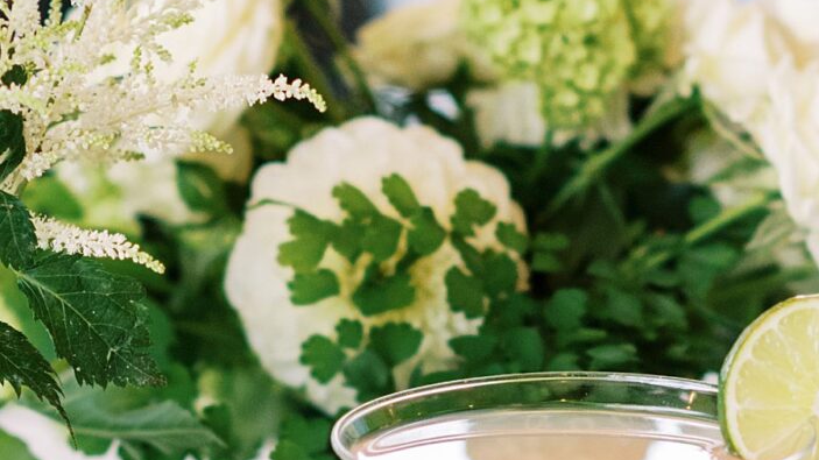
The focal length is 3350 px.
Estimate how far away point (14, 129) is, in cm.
76.6
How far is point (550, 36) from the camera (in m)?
0.922
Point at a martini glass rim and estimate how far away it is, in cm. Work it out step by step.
Location: (593, 397)
Edge pixels: (332, 427), (813, 443)
Size in the image = sqrt((813 - 332)^2 + (443 - 427)^2) = 481 px
Physical size ≈ 11.3 cm
Depth = focal length * physical size / size in the image = 3350 * 11.3 / 481 = 78.7 cm
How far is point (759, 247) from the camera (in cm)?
92.3
